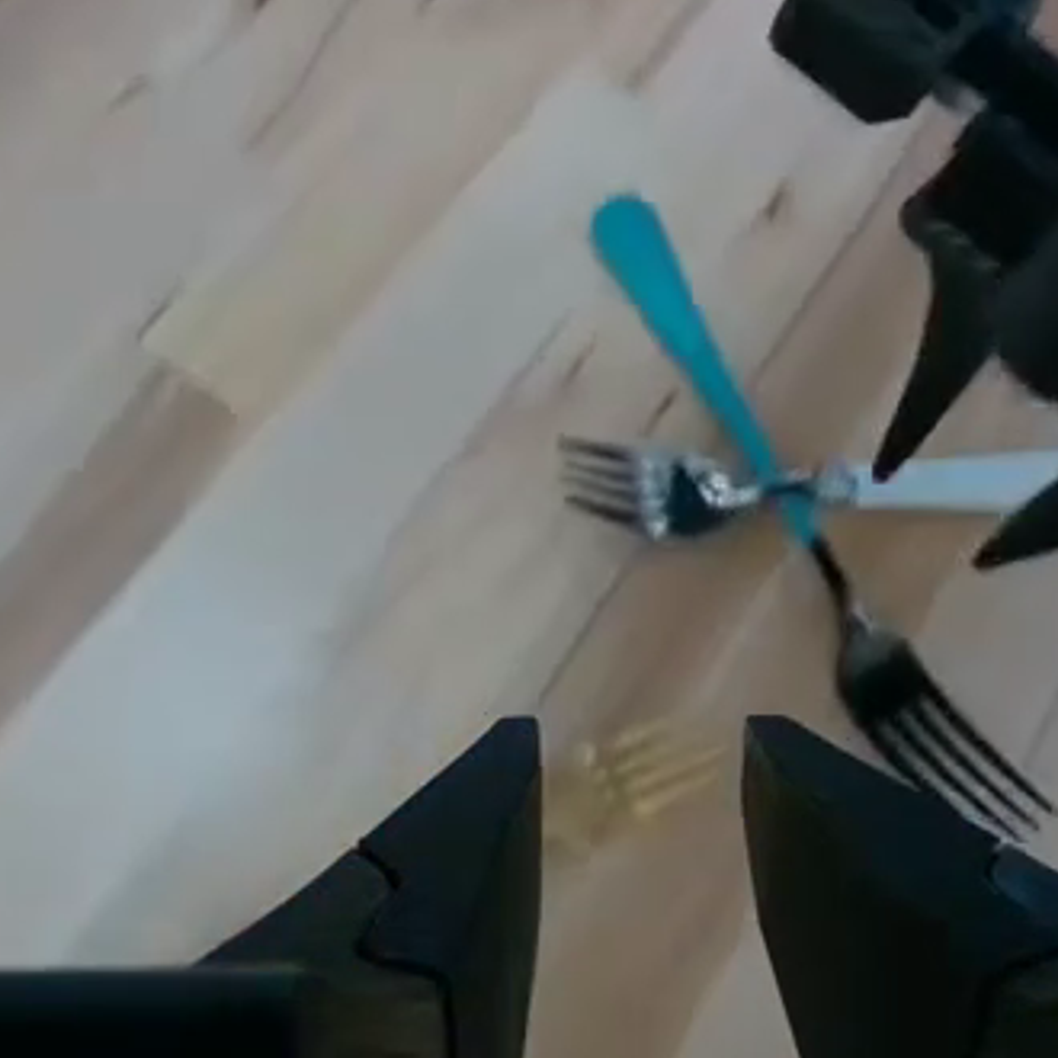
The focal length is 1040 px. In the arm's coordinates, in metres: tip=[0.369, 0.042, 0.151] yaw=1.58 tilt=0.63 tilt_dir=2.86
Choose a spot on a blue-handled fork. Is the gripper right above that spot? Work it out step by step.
Blue-handled fork: at (684, 335)
Where the gripper would land: (464, 816)
Gap right in the picture ≈ 0.059 m
Gap up in the picture ≈ 0.132 m
Picture right, in the arm's axes = (cos(yaw), sin(yaw)) = (cos(1.58), sin(1.58)) = (-0.009, 1.000)
Picture up, in the arm's axes = (-sin(yaw), cos(yaw)) = (-1.000, -0.009)
Move = gap right × picture right + gap up × picture up = 0.059 × (-0.009, 1.000) + 0.132 × (-1.000, -0.009) = (-0.133, 0.058) m
Goal = tip + move = (0.369, 0.042) + (-0.133, 0.058) = (0.236, 0.100) m
Length of the move = √((-0.133)² + 0.058²) = 0.145 m
Lined up (within 0.02 m)? 0.145 ≥ 0.02, so no
